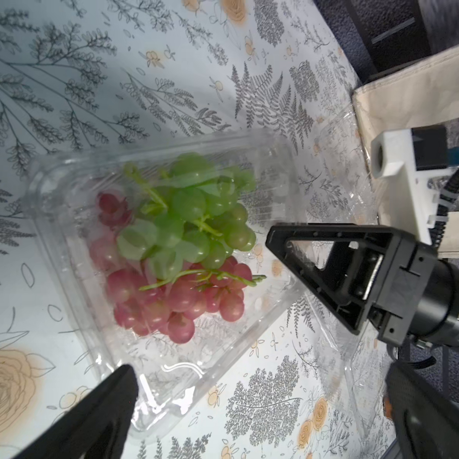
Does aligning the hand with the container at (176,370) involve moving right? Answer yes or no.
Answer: No.
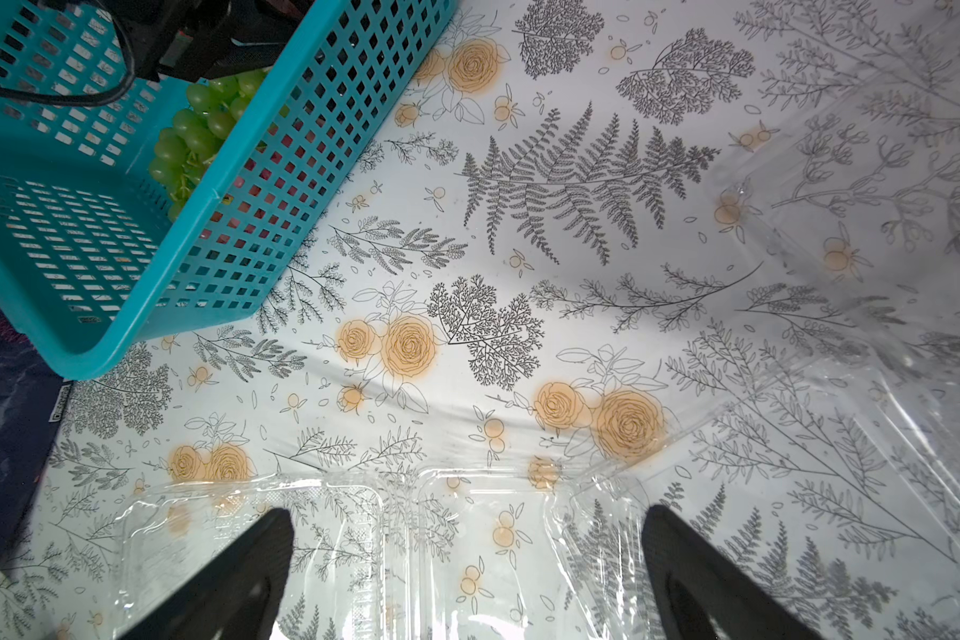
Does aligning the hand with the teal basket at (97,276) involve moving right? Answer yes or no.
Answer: No.
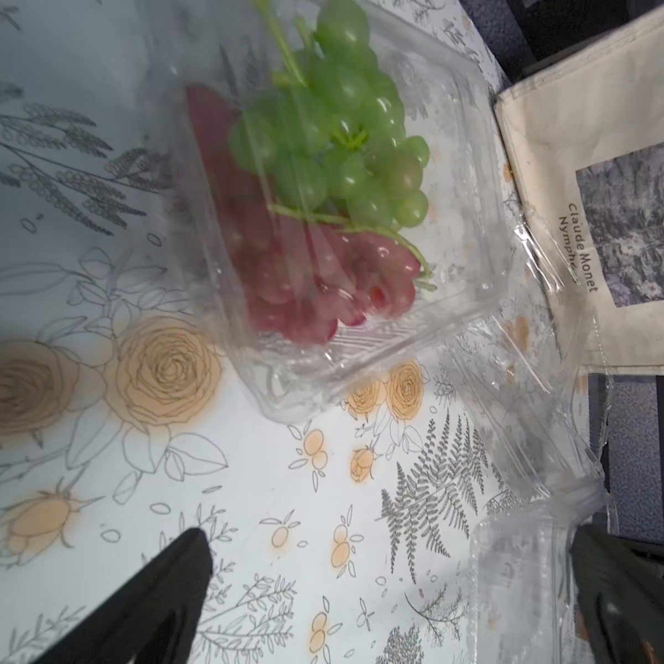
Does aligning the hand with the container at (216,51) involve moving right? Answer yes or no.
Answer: No.
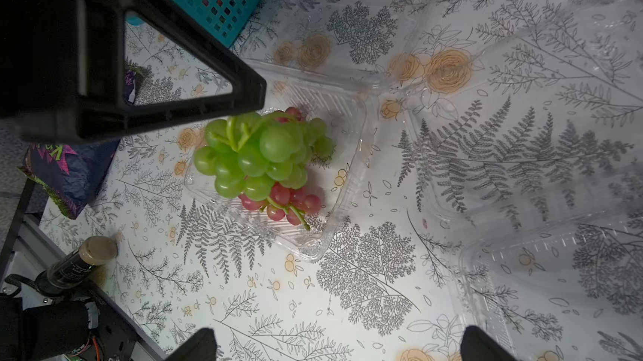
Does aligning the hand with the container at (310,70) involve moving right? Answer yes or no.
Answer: No.
